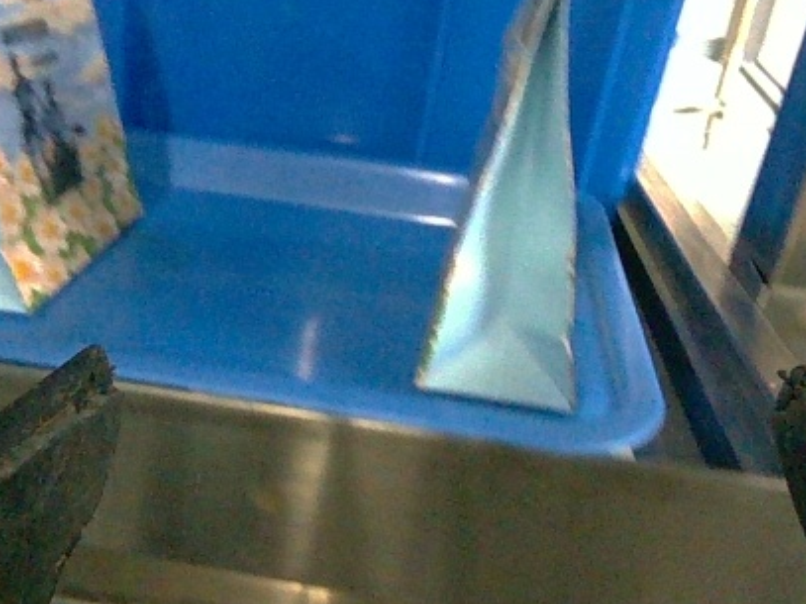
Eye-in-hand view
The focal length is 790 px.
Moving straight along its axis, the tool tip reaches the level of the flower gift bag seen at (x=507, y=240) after 16.2cm.
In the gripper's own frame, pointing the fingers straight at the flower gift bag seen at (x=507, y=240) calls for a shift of 3.7cm to the right and 8.6cm down.
